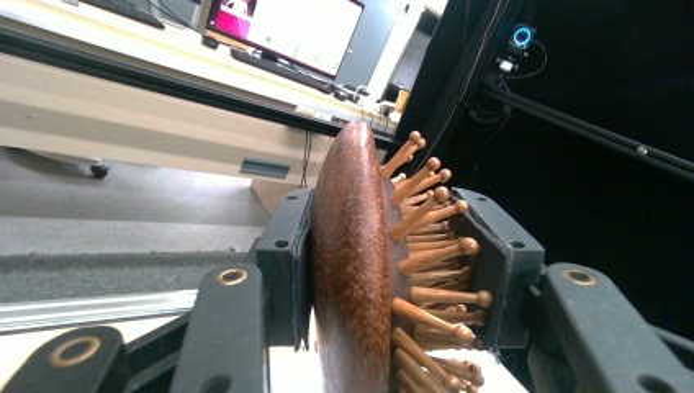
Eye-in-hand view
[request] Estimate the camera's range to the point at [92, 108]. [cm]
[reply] Depth: 106.2 centimetres.
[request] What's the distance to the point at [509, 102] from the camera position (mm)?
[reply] The camera is 1278 millimetres from the point at [509, 102].
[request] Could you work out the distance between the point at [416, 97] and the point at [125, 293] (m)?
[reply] Roughly 1.196 metres.
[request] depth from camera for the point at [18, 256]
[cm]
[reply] Approximately 106.9 centimetres.
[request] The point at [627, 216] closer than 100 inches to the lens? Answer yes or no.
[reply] Yes.
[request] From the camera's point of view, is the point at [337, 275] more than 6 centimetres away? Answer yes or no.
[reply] Yes.
